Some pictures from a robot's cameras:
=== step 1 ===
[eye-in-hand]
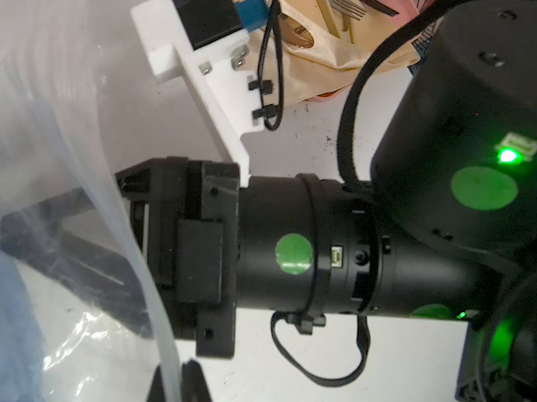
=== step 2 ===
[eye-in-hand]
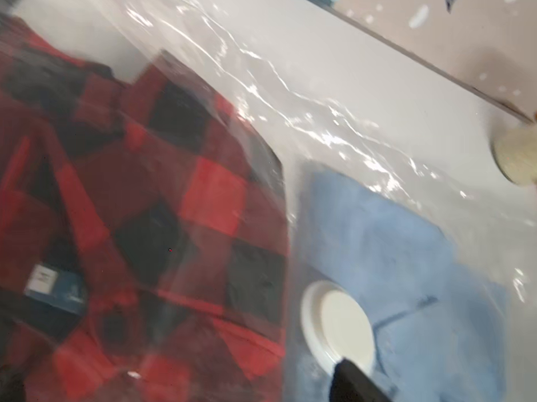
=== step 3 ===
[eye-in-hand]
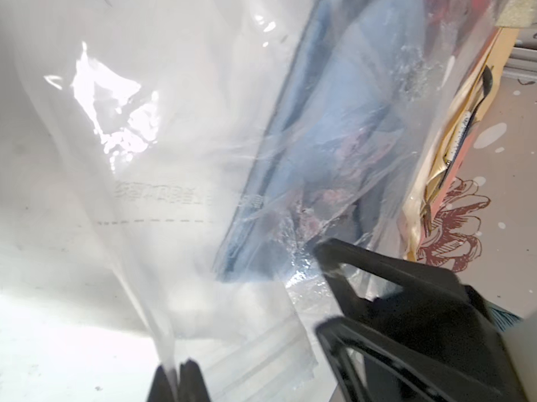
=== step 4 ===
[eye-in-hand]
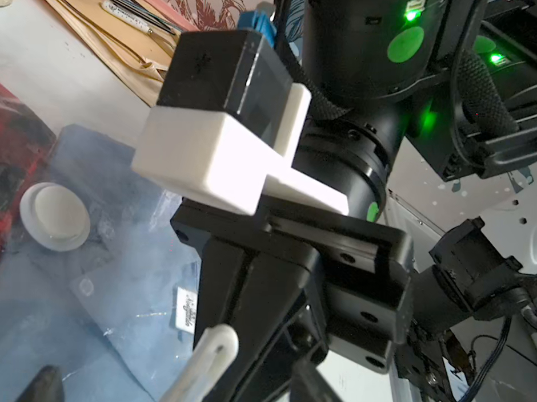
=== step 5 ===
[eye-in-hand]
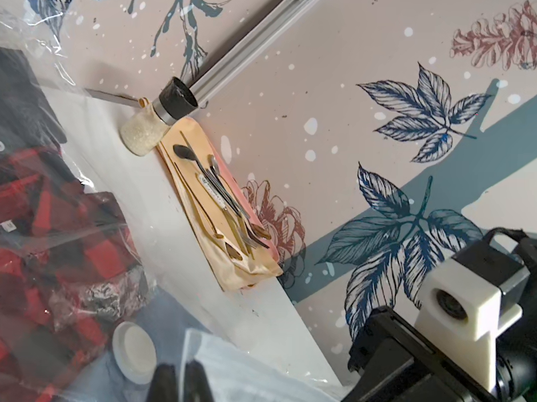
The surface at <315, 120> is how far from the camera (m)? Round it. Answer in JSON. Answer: {"answer_m": 0.89}
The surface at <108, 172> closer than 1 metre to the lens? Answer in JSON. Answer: {"answer": true}
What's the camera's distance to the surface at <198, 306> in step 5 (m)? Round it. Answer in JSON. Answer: {"answer_m": 0.55}
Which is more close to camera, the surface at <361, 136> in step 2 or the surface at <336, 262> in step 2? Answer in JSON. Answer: {"answer": "surface at <336, 262> in step 2"}
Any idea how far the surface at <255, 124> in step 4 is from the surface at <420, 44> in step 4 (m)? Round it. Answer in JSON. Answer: {"answer_m": 0.11}
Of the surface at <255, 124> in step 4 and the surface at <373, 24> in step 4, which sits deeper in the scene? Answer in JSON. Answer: {"answer": "surface at <373, 24> in step 4"}
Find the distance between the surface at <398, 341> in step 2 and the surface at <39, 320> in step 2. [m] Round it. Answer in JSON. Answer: {"answer_m": 0.24}
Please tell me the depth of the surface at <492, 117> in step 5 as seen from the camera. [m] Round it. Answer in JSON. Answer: {"answer_m": 0.82}
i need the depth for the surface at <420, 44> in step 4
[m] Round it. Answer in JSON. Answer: {"answer_m": 0.18}
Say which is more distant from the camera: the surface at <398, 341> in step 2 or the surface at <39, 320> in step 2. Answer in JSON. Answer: {"answer": "surface at <398, 341> in step 2"}
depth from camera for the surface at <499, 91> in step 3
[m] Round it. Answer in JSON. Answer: {"answer_m": 0.90}
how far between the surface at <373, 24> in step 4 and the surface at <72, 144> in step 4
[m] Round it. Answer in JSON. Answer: {"answer_m": 0.29}
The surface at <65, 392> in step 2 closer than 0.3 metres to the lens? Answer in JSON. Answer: {"answer": true}
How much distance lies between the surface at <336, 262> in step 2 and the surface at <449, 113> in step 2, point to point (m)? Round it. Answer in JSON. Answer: {"answer_m": 0.32}
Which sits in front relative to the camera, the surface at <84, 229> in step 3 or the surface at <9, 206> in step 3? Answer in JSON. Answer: {"answer": "surface at <9, 206> in step 3"}
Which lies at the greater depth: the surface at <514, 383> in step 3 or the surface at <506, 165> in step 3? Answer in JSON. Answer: {"answer": "surface at <506, 165> in step 3"}
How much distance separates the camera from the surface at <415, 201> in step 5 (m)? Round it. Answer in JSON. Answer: {"answer_m": 0.86}
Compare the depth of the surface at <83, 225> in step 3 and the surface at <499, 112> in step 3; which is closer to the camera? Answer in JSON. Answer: {"answer": "surface at <83, 225> in step 3"}
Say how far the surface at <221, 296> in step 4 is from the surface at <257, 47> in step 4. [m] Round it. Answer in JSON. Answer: {"answer_m": 0.09}
